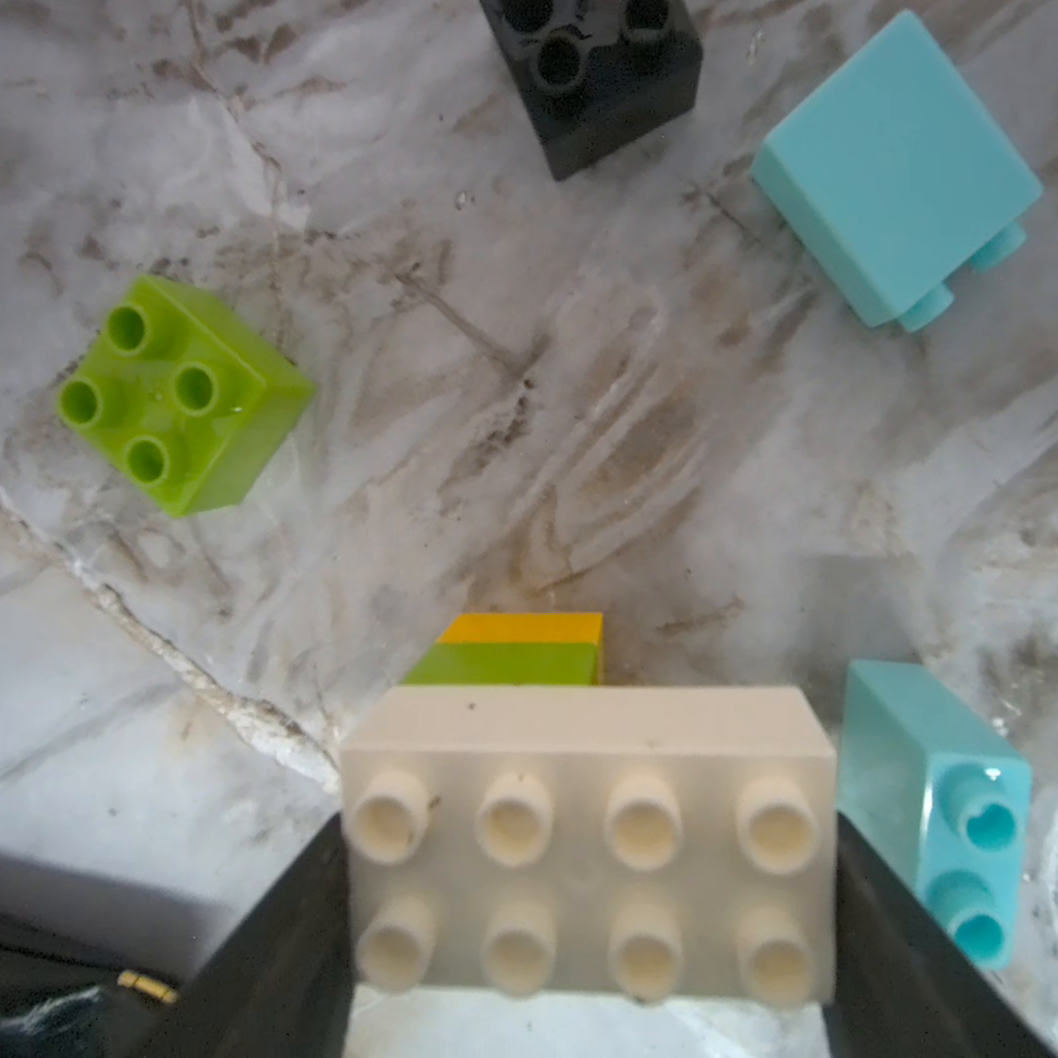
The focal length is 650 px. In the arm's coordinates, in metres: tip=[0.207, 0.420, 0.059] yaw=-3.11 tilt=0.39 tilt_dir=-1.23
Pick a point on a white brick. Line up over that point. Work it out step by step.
White brick: at (585, 753)
Where the gripper would land: (593, 847)
Offset right in the picture ≈ 0.001 m
Offset up in the picture ≈ 0.020 m
Picture right, in the arm's axes = (cos(yaw), sin(yaw)) = (cos(-3.11), sin(-3.11)) = (-1.000, -0.032)
Picture up, in the arm's axes = (-sin(yaw), cos(yaw)) = (0.032, -1.000)
Move = offset right × picture right + offset up × picture up = 0.001 × (-1.000, -0.032) + 0.020 × (0.032, -1.000) = (0.000, -0.020) m
New position = tip + move = (0.207, 0.420) + (0.000, -0.020) = (0.207, 0.400) m
Length of the move = √(0.000² + (-0.020)²) = 0.02000 m
Lined up before moving (within 0.02 m)? 0.02000 ≥ 0.02, so no
